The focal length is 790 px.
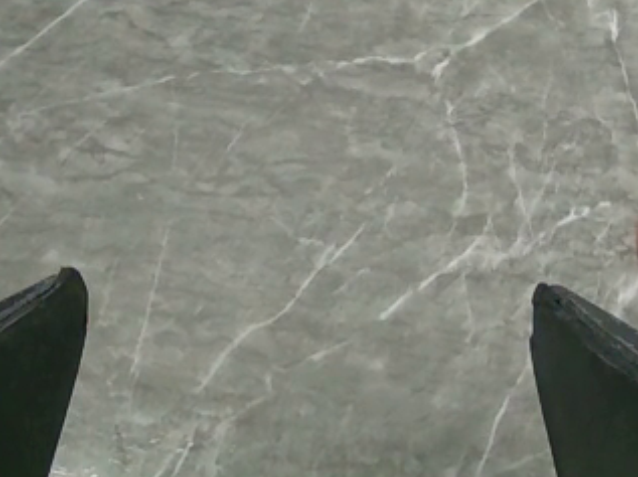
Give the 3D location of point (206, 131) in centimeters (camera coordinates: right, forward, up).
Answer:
(-6.7, 46.9, 6.4)

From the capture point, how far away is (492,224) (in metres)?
0.465

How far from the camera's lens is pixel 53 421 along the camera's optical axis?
137 millimetres

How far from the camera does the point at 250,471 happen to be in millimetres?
383

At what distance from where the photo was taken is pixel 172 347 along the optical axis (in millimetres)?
406

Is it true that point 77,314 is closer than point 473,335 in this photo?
Yes

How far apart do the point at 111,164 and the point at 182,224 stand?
2.22 inches

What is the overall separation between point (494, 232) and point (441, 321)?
6.7 cm

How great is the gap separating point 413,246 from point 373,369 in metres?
0.078

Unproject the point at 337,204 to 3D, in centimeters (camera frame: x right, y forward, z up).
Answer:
(1.1, 45.8, 2.0)

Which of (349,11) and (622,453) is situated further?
(349,11)

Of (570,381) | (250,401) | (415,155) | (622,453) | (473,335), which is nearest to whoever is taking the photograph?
(622,453)

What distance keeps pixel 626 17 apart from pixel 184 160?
0.341m

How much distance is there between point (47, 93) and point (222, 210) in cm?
13.0

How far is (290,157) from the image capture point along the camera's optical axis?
0.468 meters

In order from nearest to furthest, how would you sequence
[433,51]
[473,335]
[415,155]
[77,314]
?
[77,314] < [473,335] < [415,155] < [433,51]

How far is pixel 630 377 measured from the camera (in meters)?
0.098

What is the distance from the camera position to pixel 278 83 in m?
0.493

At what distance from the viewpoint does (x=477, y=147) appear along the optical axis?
1.607 ft

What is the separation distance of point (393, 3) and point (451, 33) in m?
0.046

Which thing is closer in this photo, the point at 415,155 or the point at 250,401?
the point at 250,401

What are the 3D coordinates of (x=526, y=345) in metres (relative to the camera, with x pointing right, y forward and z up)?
(0.113, 0.431, -0.058)

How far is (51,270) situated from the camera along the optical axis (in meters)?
0.417
